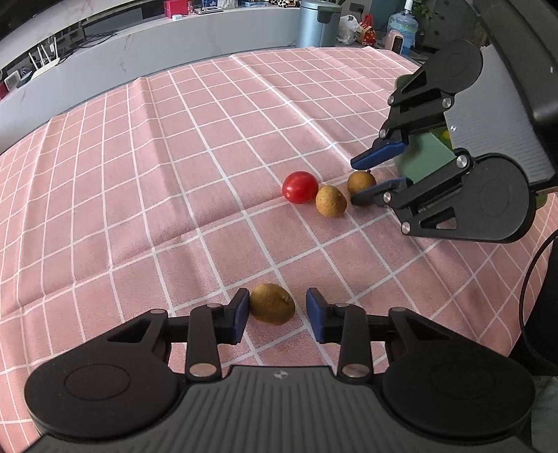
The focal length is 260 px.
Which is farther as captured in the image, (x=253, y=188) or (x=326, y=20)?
(x=326, y=20)

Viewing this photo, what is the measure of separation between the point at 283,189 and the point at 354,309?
120 mm

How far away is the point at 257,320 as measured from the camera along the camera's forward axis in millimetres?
160

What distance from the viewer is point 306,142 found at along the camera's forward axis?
0.257m

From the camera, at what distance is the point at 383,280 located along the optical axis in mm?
181

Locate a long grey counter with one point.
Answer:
[139, 52]

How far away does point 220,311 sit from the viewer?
0.363 ft

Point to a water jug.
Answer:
[402, 29]

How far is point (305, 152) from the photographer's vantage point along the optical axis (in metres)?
0.247

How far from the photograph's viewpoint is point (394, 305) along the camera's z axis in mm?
171

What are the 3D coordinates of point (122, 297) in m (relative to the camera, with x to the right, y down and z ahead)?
(-0.113, 0.046, 0.157)

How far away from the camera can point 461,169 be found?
11.1 centimetres

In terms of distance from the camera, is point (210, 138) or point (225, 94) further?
point (225, 94)

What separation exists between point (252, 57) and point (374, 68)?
23.4 centimetres

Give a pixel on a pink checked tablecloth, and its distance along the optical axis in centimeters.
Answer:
[174, 156], 23.4 centimeters

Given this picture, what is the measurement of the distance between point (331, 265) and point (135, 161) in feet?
0.698

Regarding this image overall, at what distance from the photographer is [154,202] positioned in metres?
0.202

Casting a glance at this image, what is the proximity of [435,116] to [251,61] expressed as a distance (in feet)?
1.164

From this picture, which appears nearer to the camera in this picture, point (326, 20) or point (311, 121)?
point (311, 121)

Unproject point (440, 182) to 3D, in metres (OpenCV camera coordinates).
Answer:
(0.089, -0.028, 0.122)

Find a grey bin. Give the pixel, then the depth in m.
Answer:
(319, 23), 1.098 m
